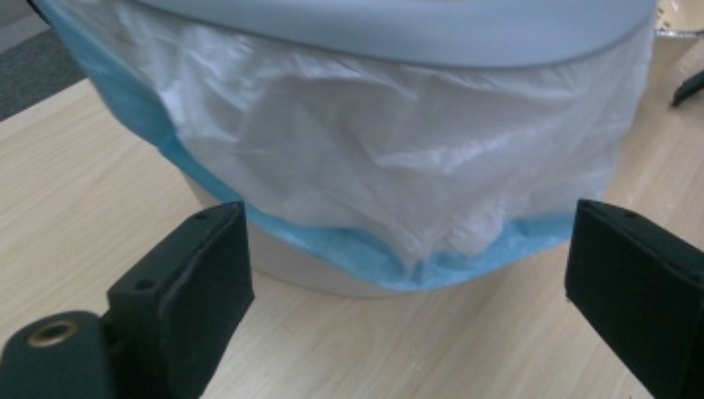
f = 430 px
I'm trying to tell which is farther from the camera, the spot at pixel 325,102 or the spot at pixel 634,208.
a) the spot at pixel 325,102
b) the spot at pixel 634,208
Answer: b
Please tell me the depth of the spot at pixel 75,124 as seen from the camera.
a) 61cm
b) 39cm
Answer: b
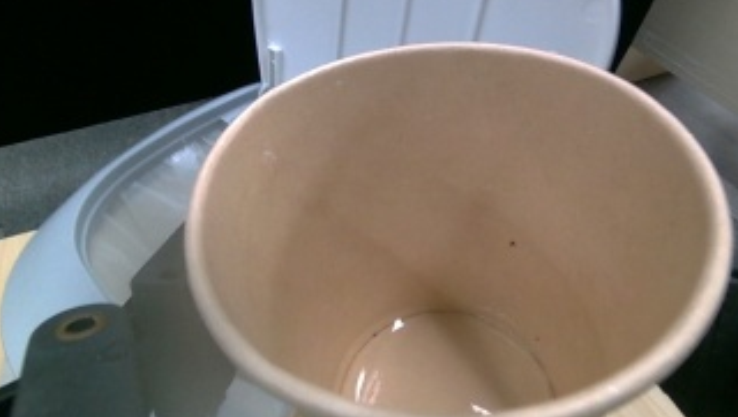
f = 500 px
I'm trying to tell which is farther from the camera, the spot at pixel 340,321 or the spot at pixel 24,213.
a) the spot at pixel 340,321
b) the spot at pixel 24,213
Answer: b
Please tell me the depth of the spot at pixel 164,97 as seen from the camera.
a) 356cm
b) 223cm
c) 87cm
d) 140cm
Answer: d
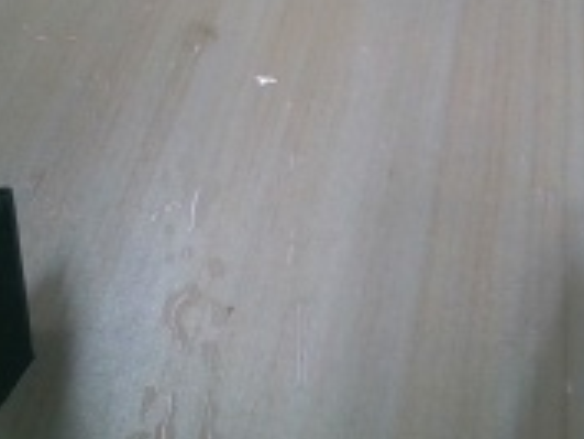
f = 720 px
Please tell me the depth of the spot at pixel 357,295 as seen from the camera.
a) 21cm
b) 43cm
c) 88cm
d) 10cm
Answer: d
